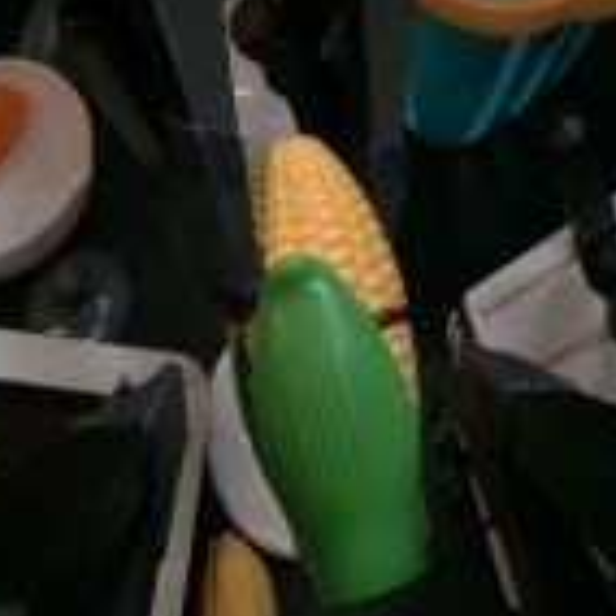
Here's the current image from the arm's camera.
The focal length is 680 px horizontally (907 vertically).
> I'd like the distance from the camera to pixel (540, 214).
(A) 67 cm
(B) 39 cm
B
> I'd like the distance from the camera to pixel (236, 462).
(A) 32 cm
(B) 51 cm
A
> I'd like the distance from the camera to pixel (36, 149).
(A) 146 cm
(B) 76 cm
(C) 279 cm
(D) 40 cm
D
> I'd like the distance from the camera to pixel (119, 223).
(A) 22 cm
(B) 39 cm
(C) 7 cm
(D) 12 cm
B
